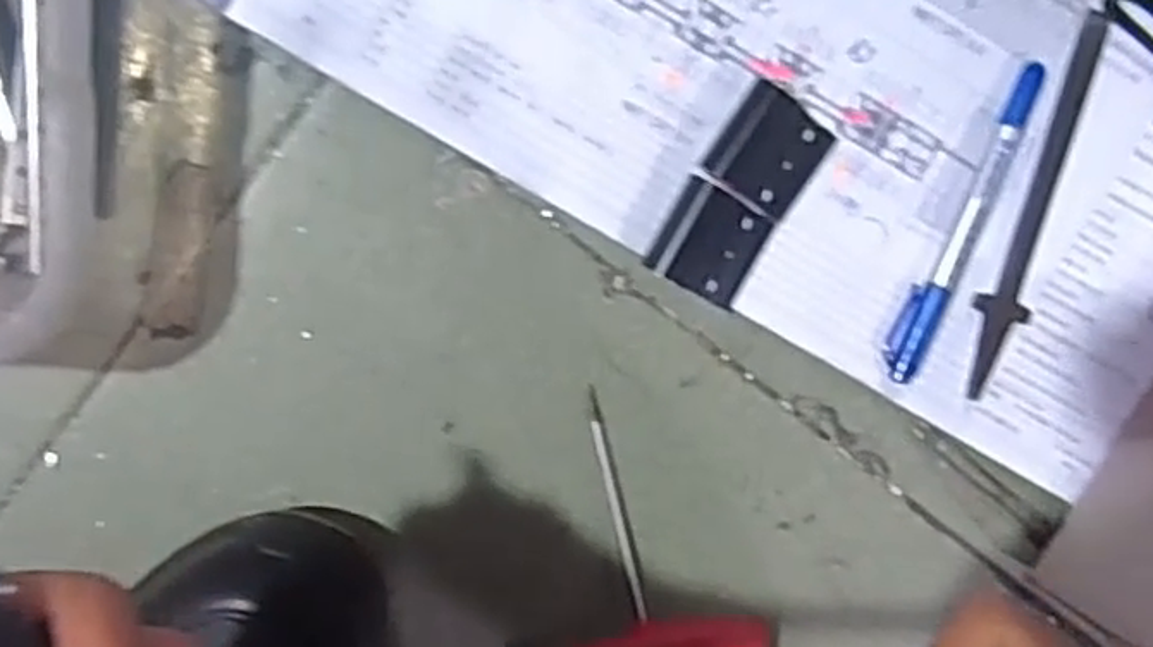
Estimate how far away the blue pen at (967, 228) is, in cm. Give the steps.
Edge pixels: (1045, 69), (890, 379)
Real size across the line of sight ≈ 13.4 cm
Size in pixels = √((1045 - 890)² + (379 - 69)²) = 347 px
Focal length ≈ 1110 px
Distance from the camera = focal length × real size / size in pixels = 1110 × 13.4 / 347 = 42.9 cm
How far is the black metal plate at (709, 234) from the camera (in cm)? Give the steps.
Edge pixels: (734, 197), (682, 287)
Real size across the line of sight ≈ 4.0 cm
Size in pixels = √((734 - 682)² + (287 - 197)²) = 104 px
Distance from the camera = focal length × real size / size in pixels = 1110 × 4.0 / 104 = 42.7 cm
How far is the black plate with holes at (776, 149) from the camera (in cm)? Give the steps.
Edge pixels: (799, 102), (735, 192)
Real size across the line of sight ≈ 4.2 cm
Size in pixels = √((799 - 735)² + (192 - 102)²) = 110 px
Distance from the camera = focal length × real size / size in pixels = 1110 × 4.2 / 110 = 42.4 cm
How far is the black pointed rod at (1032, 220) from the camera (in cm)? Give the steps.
Edge pixels: (1100, 12), (970, 400)
Real size across the line of sight ≈ 16.2 cm
Size in pixels = √((1100 - 970)² + (400 - 12)²) = 409 px
Distance from the camera = focal length × real size / size in pixels = 1110 × 16.2 / 409 = 44.0 cm
